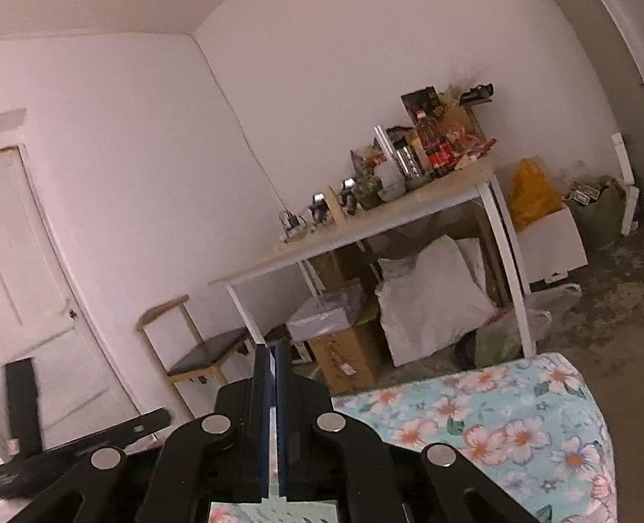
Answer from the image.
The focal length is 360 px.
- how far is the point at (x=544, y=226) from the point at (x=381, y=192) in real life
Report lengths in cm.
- 91.0 cm
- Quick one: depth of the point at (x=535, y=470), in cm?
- 27.3 cm
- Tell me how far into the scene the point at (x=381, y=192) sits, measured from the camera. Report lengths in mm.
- 1341 mm
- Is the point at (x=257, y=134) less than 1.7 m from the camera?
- no
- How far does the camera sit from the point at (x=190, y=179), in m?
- 2.246 m
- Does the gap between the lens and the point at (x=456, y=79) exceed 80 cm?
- yes
